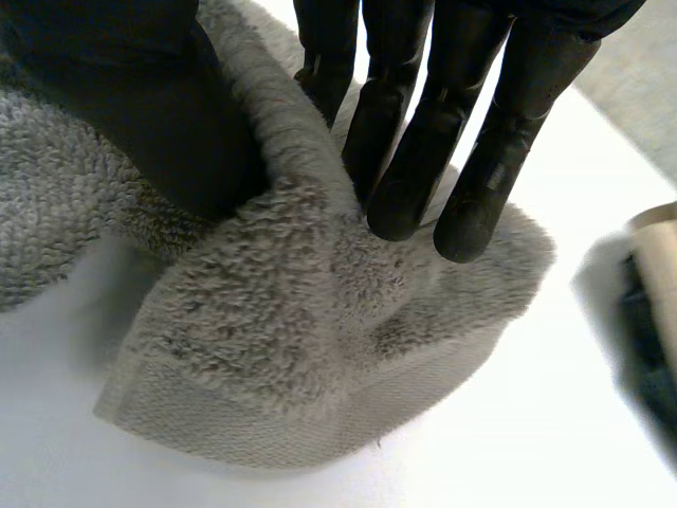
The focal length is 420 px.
Between point column 596, row 348 and point column 410, row 493, the object deeper in the scene is point column 596, row 348.
From the camera's viewpoint, the farther of point column 559, row 452 and point column 561, row 235 is point column 561, row 235.
The distance between the lens and point column 479, row 434 is 6.2 inches.
Relative to the camera, point column 499, row 388 sits at a depth of 6.9 inches.
